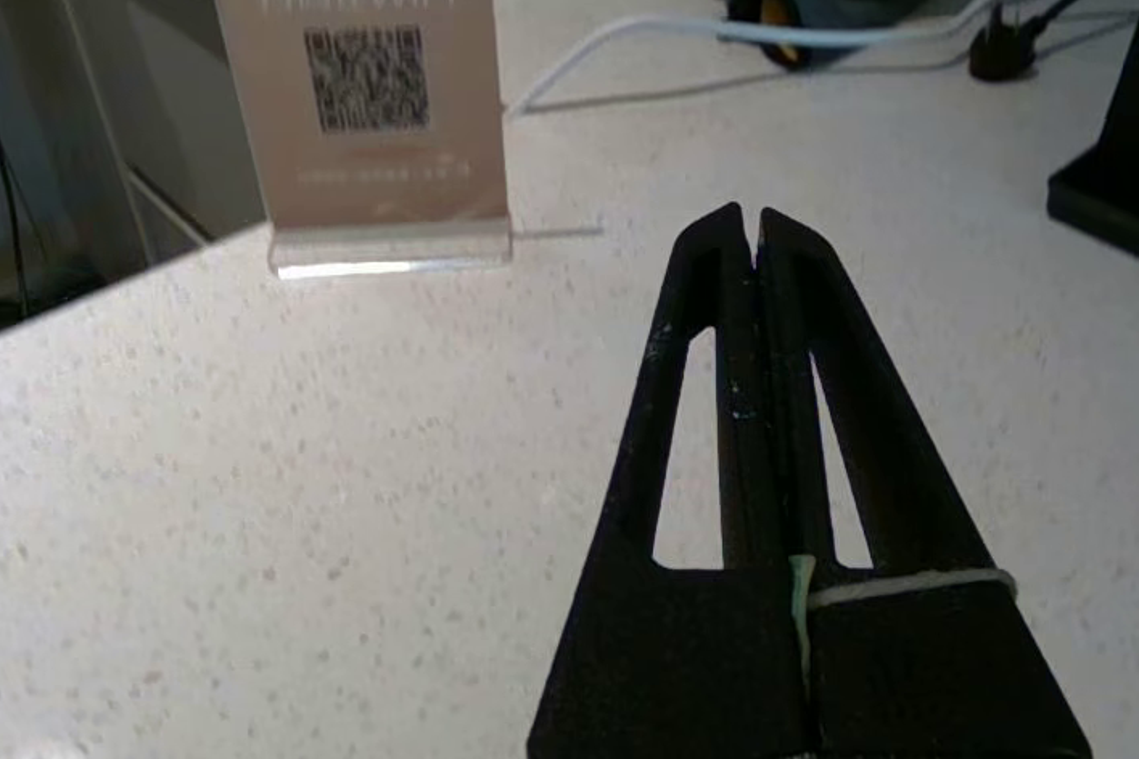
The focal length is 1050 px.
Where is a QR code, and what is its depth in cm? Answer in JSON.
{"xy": [362, 58], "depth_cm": 40.1}
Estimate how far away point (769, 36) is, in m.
0.567
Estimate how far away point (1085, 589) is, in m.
0.326
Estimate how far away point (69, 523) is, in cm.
33.1
